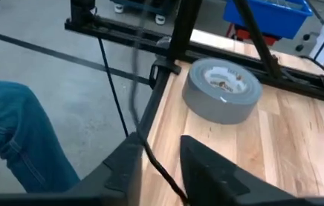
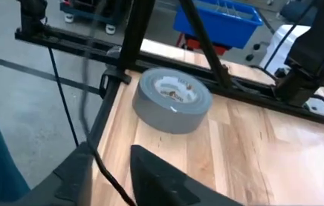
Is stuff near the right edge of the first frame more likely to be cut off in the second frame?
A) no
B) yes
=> A)
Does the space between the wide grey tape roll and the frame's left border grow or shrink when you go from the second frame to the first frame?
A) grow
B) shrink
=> A)
